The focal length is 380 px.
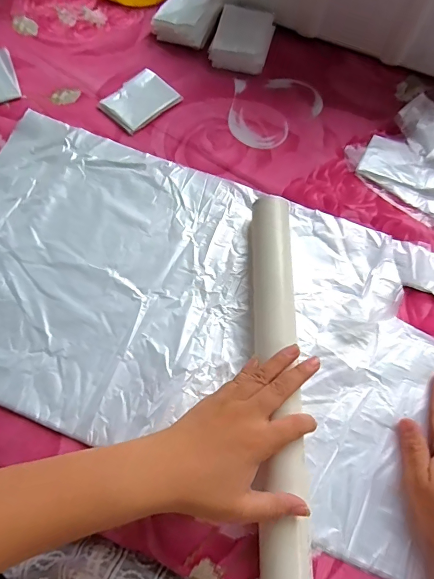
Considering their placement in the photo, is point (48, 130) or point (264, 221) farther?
point (48, 130)

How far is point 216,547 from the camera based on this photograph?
0.311 metres

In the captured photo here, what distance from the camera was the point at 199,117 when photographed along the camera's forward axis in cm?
47.1

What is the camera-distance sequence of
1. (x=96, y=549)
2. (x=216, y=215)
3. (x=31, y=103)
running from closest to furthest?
1. (x=96, y=549)
2. (x=216, y=215)
3. (x=31, y=103)

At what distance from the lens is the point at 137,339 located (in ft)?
1.211

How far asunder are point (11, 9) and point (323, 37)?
1.380ft

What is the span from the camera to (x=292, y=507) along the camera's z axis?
0.903 feet

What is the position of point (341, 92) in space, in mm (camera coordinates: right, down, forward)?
(161, -256, 493)

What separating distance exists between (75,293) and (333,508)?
1.010 feet

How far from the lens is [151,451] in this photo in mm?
268

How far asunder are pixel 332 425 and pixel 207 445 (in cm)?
13.4

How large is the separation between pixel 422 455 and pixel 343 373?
9.0 centimetres

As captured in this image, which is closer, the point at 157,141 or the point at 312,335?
the point at 312,335

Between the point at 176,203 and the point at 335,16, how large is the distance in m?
0.324

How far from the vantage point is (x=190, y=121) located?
0.467 m

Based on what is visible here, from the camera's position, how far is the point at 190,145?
0.457m

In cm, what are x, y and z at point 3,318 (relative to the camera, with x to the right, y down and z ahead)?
(-20.7, 2.9, 36.9)

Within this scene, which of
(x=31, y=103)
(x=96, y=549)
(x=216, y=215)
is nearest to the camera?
(x=96, y=549)

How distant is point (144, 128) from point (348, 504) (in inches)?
17.65

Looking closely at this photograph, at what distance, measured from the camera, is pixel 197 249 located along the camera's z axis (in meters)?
0.405

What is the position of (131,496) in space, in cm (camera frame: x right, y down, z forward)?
(-5.7, 13.7, 25.2)

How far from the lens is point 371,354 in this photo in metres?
0.369

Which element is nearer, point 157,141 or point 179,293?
point 179,293
